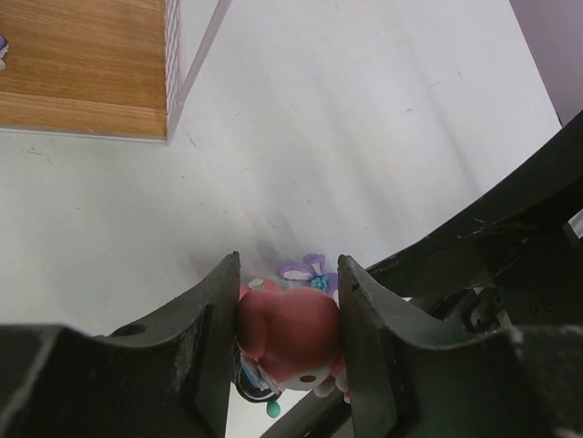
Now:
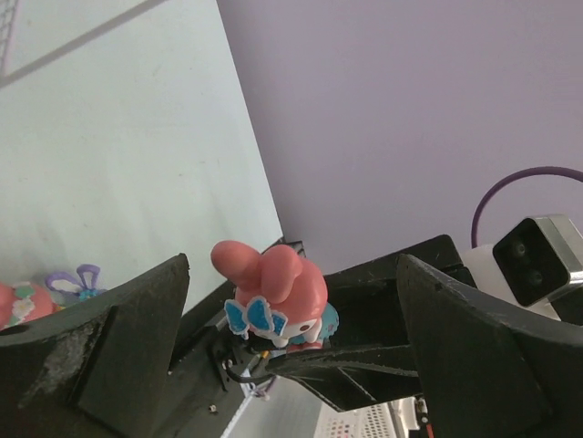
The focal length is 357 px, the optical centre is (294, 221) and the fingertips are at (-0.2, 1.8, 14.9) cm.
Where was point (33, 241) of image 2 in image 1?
[264, 231]
